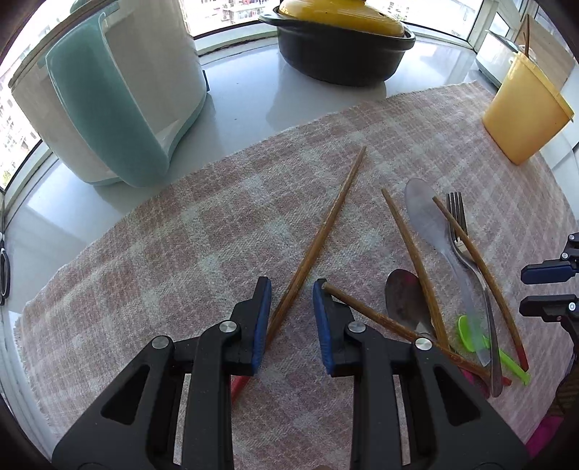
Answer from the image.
**Question:** From where this photo was taken, how far away is point (324, 43)? Tell me briefly.
**Answer:** Around 15.3 centimetres.

**Question:** Checking: how far is point (175, 241) from point (273, 295)? Tell me briefly.
**Answer:** The distance is about 7.4 centimetres.

**Question:** camera to point (178, 319) distance pls
Tell me briefly.
**Answer:** Point (178, 319) sits about 11.6 centimetres away.

**Question:** What's the z-distance of point (252, 234) from the camera? Tell me briefly.
**Answer:** Roughly 13.9 centimetres from the viewpoint.

**Question:** I need to know: is point (273, 295) nearer the camera than point (235, 306) is?
**Answer:** No.

**Question:** I'd like the distance from the camera to point (316, 391). Tell me briefly.
**Answer:** 10.3 centimetres.

**Question:** depth from camera for point (175, 241)
Tell me briefly.
**Answer:** Depth: 13.5 centimetres.

